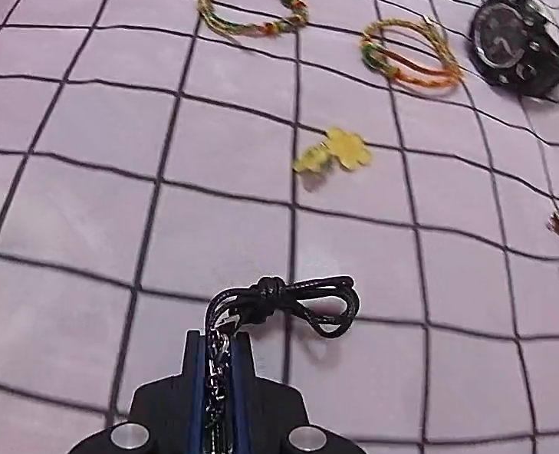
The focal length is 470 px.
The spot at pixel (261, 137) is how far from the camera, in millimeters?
about 177 mm
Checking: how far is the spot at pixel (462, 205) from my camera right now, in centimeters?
about 18.8 cm
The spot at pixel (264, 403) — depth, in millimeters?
about 86 mm
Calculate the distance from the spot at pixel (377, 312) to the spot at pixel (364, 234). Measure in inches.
about 1.2 in
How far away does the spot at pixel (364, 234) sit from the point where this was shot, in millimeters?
about 168 mm
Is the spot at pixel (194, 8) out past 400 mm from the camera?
no
